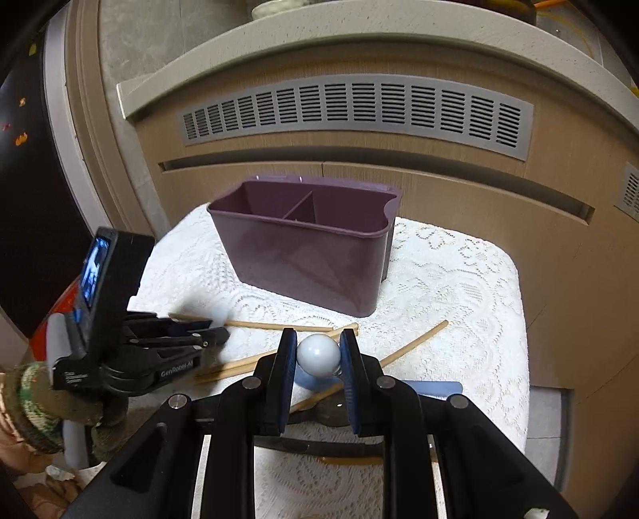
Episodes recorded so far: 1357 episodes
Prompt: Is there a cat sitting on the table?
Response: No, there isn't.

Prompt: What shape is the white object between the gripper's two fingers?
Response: It is round, like a ball.

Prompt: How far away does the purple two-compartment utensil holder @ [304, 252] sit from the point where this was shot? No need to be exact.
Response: 8 inches

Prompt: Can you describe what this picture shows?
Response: A black gripper reaches over a lace-covered table with a purple divided container and some utensils, while another handheld device is held at the left, in front of curved wooden cabinetry.

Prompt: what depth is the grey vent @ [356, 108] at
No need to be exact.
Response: 10 inches

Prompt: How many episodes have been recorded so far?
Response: 1357 episodes have been recorded so far.

